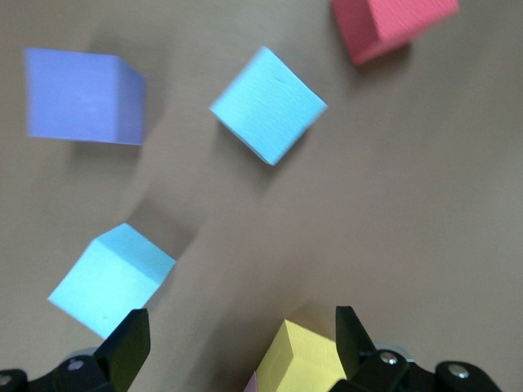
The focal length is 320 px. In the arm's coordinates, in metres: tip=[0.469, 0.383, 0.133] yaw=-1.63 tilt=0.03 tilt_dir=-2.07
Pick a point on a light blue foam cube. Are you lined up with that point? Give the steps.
Light blue foam cube: at (86, 97)
Where the gripper would land: (246, 242)
Offset right in the picture: about -0.110 m
Offset up in the picture: about 0.124 m
Picture right, in the arm's axes = (cos(yaw), sin(yaw)) = (cos(-1.63), sin(-1.63)) = (-0.059, -0.998)
Picture up, in the arm's axes = (-sin(yaw), cos(yaw)) = (0.998, -0.059)
Move = offset right * picture right + offset up * picture up = -0.110 * (-0.059, -0.998) + 0.124 * (0.998, -0.059) = (0.130, 0.102) m
New position = tip + move = (0.469, 0.383) + (0.130, 0.102) = (0.599, 0.485) m
Distance to move = sqrt(0.130^2 + 0.102^2) = 0.165 m
Lined up (within 0.02 m)? 0.165 >= 0.02, so no
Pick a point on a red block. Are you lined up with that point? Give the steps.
Red block: at (377, 28)
Where the gripper would land: (246, 242)
Offset right in the picture: about 0.097 m
Offset up in the picture: about 0.170 m
Picture right, in the arm's axes = (cos(yaw), sin(yaw)) = (cos(-1.63), sin(-1.63)) = (-0.059, -0.998)
Picture up, in the arm's axes = (-sin(yaw), cos(yaw)) = (0.998, -0.059)
Move = offset right * picture right + offset up * picture up = 0.097 * (-0.059, -0.998) + 0.170 * (0.998, -0.059) = (0.164, -0.107) m
New position = tip + move = (0.469, 0.383) + (0.164, -0.107) = (0.633, 0.276) m
Distance to move = sqrt(0.164^2 + (-0.107)^2) = 0.196 m
Lined up (within 0.02 m)? 0.196 >= 0.02, so no
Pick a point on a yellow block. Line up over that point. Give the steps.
Yellow block: at (300, 363)
Where the gripper would land: (246, 242)
Offset right in the picture: about 0.041 m
Offset up in the picture: about -0.083 m
Picture right, in the arm's axes = (cos(yaw), sin(yaw)) = (cos(-1.63), sin(-1.63)) = (-0.059, -0.998)
Picture up, in the arm's axes = (-sin(yaw), cos(yaw)) = (0.998, -0.059)
Move = offset right * picture right + offset up * picture up = 0.041 * (-0.059, -0.998) + (-0.083) * (0.998, -0.059) = (-0.085, -0.036) m
New position = tip + move = (0.469, 0.383) + (-0.085, -0.036) = (0.384, 0.347) m
Distance to move = sqrt((-0.085)^2 + (-0.036)^2) = 0.092 m
Lined up before the move (within 0.02 m)? 0.092 >= 0.02, so no
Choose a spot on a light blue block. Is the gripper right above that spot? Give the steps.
Light blue block: at (267, 106)
Where the gripper would land: (246, 242)
Offset right in the picture: about 0.018 m
Offset up in the picture: about 0.115 m
Picture right, in the arm's axes = (cos(yaw), sin(yaw)) = (cos(-1.63), sin(-1.63)) = (-0.059, -0.998)
Picture up, in the arm's axes = (-sin(yaw), cos(yaw)) = (0.998, -0.059)
Move = offset right * picture right + offset up * picture up = 0.018 * (-0.059, -0.998) + 0.115 * (0.998, -0.059) = (0.114, -0.025) m
New position = tip + move = (0.469, 0.383) + (0.114, -0.025) = (0.583, 0.358) m
Distance to move = sqrt(0.114^2 + (-0.025)^2) = 0.117 m
Lined up (within 0.02 m)? 0.117 >= 0.02, so no
